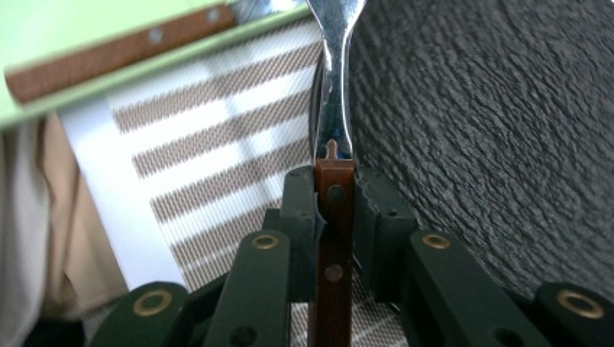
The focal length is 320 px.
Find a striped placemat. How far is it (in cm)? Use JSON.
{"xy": [190, 140], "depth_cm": 14.9}
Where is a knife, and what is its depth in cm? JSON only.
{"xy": [35, 81], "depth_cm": 13.0}
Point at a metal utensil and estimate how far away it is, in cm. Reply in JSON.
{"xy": [333, 107], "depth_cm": 10.8}
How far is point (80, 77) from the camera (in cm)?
13.3
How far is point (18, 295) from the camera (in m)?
0.222
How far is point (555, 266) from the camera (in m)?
0.158
